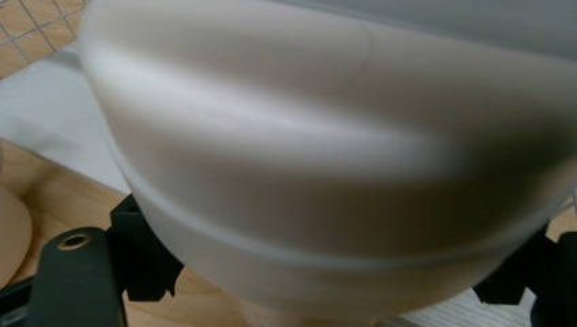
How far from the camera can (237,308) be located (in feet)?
0.460

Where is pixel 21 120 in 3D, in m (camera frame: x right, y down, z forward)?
(-0.194, -0.031, 0.213)

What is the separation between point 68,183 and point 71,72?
0.374 feet

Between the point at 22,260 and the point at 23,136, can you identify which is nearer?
the point at 22,260

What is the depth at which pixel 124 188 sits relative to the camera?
16.9 centimetres

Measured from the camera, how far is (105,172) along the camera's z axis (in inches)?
7.00

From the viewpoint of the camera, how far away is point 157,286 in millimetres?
72

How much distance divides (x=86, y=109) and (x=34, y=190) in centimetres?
6.5

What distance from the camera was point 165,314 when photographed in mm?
140

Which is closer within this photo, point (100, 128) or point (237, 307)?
point (237, 307)

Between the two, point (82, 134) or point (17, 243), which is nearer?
point (17, 243)

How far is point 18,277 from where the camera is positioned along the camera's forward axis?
0.154m

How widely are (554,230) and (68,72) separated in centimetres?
36.3

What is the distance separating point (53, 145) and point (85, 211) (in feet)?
0.181

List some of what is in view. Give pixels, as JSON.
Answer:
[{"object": "pale round bowl", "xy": [327, 157]}]

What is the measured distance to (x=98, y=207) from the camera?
0.180 metres

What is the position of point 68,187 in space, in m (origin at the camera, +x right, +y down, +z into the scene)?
(-0.143, 0.016, 0.191)

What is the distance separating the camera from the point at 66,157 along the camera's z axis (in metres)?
0.187
